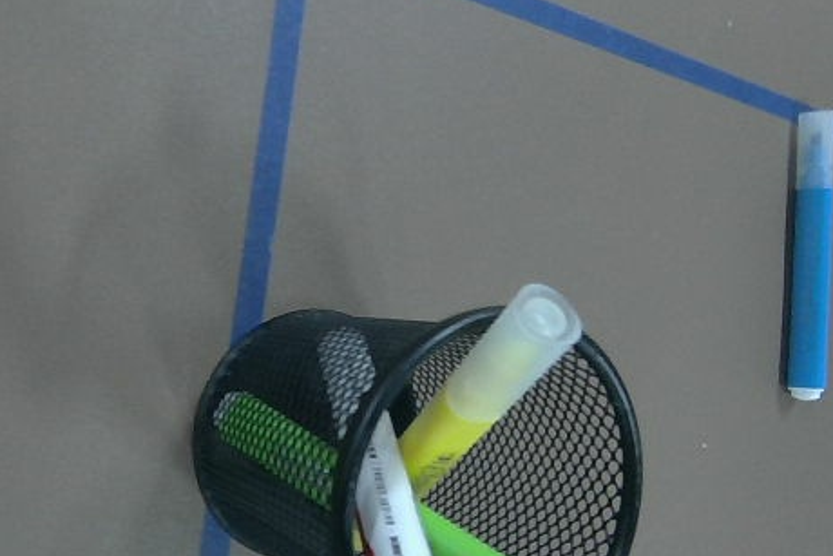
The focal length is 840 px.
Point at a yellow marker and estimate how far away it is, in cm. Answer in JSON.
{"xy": [536, 328], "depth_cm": 17.6}
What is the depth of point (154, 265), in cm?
25.0
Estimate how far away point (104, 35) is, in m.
0.240
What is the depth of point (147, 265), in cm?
25.0
